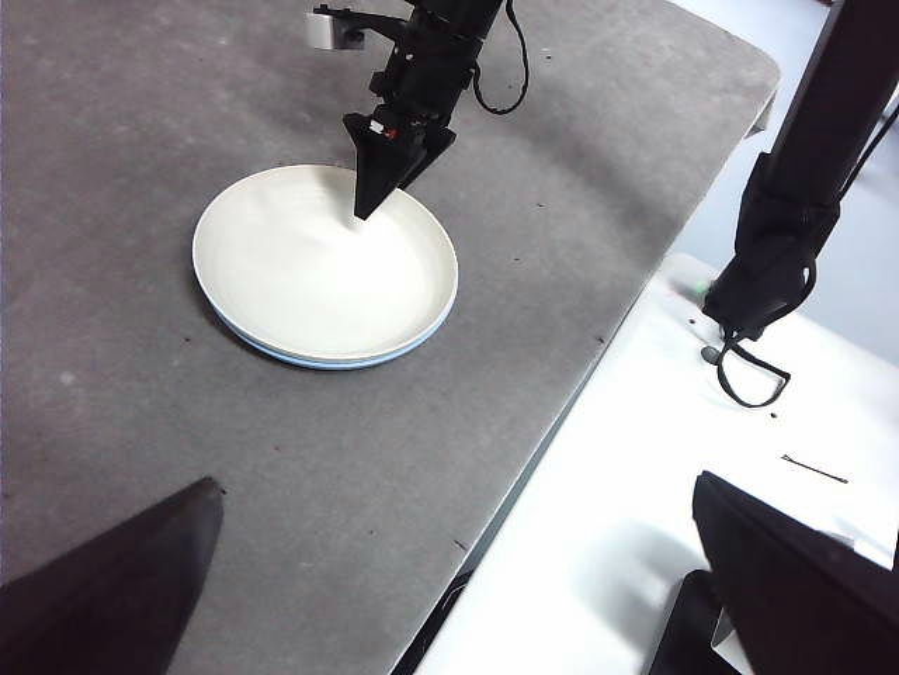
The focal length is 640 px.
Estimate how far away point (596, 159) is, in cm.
69.3
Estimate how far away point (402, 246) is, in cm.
55.3
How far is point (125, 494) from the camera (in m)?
0.403
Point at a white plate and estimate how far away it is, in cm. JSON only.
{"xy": [323, 287], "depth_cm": 51.4}
